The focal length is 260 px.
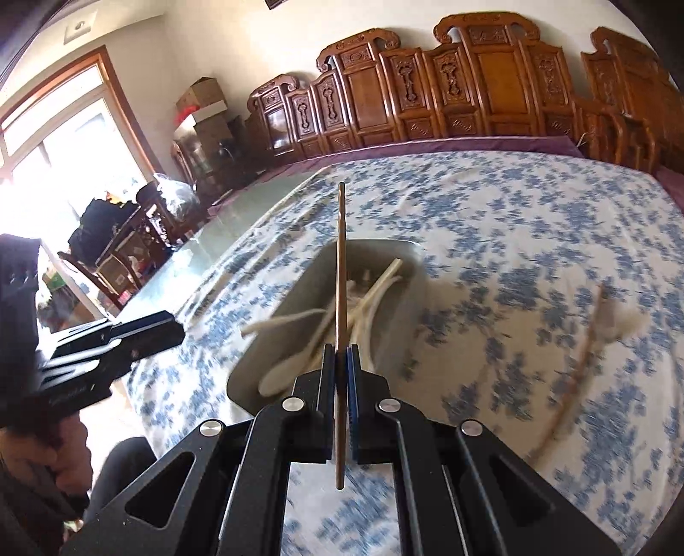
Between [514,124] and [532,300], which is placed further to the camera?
[514,124]

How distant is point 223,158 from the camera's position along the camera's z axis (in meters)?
1.650

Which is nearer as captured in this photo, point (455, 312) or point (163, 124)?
point (455, 312)

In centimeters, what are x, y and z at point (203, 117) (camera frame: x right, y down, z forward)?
(-101.5, -126.8, 145.7)

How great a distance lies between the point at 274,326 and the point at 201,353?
0.534ft

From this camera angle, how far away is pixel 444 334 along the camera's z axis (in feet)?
0.747

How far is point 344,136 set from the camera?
133.7cm

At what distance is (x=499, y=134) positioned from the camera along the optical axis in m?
0.878

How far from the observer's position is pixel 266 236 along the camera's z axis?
535 millimetres

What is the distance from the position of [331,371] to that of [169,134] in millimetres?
2487

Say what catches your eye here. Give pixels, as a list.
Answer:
- dark chopstick (340, 274)

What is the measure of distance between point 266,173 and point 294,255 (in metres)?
1.536

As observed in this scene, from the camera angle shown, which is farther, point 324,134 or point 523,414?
point 324,134

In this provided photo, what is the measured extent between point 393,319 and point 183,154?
2.089m

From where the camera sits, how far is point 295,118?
1443 millimetres

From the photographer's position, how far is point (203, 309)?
41.4 centimetres

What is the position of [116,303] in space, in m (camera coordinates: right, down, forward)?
(-1.412, 0.090, 1.209)

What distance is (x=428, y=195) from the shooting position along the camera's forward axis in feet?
1.389
